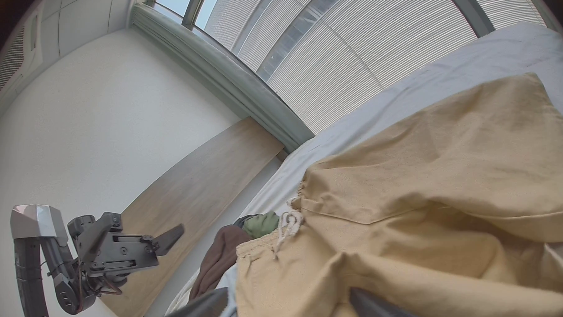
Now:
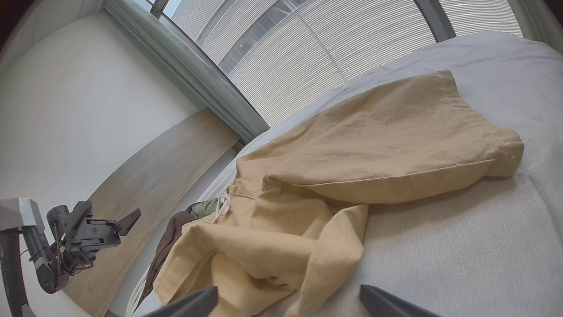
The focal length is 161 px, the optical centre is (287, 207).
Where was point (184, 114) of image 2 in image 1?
[227, 123]
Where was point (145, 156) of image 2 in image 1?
[189, 165]
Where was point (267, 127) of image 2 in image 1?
[312, 135]
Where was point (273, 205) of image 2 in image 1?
[417, 240]
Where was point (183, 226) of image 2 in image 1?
[239, 246]
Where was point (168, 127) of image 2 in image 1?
[211, 137]
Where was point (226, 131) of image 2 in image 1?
[270, 140]
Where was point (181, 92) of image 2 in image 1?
[222, 101]
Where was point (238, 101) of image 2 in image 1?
[281, 108]
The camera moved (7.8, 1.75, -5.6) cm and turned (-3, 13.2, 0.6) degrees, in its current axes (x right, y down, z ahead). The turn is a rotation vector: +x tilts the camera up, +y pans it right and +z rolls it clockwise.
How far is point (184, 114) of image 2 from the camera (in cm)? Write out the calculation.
Same point in image 1: (227, 123)
Lens distortion: too large to triangulate
Depth by eye ≈ 102.1 cm
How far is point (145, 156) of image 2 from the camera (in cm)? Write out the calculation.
Same point in image 1: (189, 165)
Lens distortion: too large to triangulate
Depth by eye ≈ 73.6 cm
